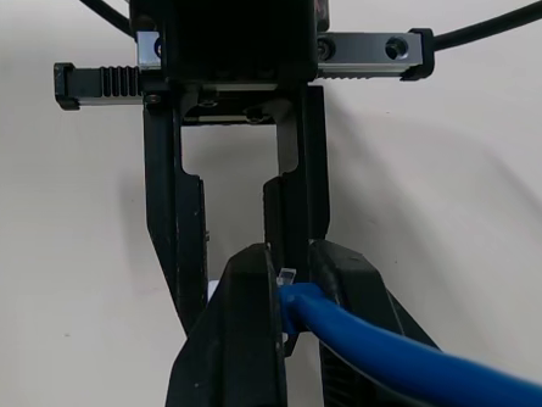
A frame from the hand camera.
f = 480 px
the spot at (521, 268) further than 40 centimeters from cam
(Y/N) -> N
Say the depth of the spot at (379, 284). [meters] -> 0.077 meters
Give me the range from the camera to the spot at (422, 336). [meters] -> 0.069 meters
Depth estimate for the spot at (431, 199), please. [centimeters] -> 21.8 centimeters
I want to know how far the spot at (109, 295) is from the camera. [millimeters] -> 169 millimeters
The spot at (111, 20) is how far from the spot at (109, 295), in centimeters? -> 11.1 centimeters
